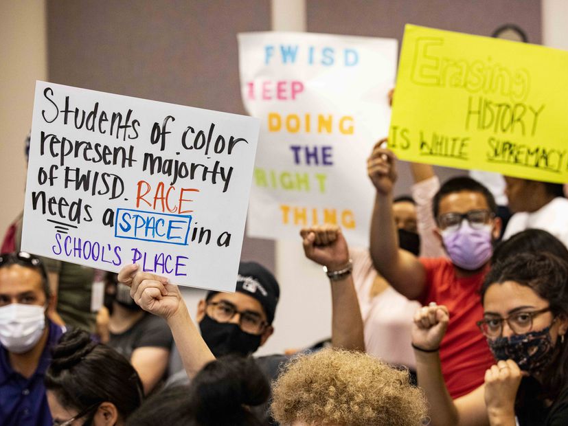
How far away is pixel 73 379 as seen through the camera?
253 centimetres

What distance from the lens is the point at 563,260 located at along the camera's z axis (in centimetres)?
263

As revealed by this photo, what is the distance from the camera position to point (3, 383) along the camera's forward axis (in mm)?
3115

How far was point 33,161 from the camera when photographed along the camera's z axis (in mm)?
2238

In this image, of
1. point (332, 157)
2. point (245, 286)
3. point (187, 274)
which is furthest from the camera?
point (332, 157)

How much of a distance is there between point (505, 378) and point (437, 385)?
0.87 ft

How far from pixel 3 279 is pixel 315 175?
139cm

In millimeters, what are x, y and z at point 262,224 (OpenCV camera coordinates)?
(-95, 51, 3849)

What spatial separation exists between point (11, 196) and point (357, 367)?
421 centimetres

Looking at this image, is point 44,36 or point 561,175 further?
point 44,36

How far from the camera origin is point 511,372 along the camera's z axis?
7.76 ft

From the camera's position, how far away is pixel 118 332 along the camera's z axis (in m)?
4.18

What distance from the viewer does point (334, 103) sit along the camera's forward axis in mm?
3825

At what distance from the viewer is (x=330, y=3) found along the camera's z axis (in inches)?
244

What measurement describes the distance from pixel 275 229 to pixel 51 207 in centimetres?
170

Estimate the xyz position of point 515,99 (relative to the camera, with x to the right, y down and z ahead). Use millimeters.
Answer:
(886, -435, 3270)

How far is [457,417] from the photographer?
8.59 ft

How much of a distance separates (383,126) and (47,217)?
1.93 meters

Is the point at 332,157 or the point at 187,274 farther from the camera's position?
the point at 332,157

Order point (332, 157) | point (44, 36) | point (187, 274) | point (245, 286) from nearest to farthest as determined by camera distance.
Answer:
point (187, 274) < point (245, 286) < point (332, 157) < point (44, 36)

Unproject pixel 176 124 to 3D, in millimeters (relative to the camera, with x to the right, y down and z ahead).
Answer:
(-277, -230, 2221)

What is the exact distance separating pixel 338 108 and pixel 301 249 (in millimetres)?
2342

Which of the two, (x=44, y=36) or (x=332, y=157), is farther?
(x=44, y=36)
